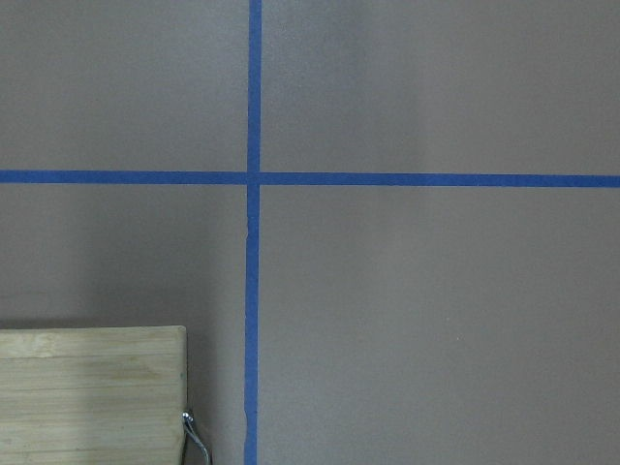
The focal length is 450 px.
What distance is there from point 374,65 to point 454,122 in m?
0.08

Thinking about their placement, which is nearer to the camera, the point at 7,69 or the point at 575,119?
the point at 7,69

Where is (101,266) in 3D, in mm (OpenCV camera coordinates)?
(-164, 28, 350)

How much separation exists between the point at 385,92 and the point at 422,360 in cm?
22.2

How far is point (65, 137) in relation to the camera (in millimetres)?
353

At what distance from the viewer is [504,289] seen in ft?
1.21

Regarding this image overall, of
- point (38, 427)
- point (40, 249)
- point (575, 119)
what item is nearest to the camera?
point (38, 427)

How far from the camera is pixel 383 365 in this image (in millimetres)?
360

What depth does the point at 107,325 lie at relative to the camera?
0.35 metres

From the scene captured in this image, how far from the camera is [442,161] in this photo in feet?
1.22

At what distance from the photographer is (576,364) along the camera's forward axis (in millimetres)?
370

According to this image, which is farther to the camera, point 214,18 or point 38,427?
point 214,18

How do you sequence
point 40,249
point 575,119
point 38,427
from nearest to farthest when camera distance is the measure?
point 38,427 → point 40,249 → point 575,119

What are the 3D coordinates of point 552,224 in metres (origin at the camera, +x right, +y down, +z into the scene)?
(0.202, -0.006, 0.375)

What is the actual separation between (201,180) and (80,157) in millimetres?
95

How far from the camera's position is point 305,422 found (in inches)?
13.94

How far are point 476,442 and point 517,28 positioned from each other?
34.7cm

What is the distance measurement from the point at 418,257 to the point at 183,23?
0.27m

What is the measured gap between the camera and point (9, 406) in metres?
0.32

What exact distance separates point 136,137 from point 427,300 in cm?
26.9

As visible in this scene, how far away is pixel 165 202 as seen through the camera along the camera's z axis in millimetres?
356

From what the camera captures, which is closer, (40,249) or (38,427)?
(38,427)

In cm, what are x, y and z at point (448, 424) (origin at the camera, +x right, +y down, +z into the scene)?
(11.0, 15.6, 36.1)
